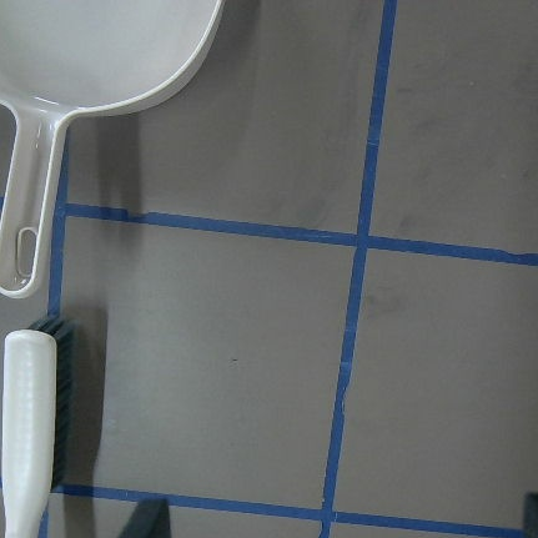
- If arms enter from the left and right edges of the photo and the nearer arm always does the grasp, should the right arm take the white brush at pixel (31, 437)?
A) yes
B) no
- B
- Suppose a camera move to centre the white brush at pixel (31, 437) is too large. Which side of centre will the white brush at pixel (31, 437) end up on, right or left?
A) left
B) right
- B
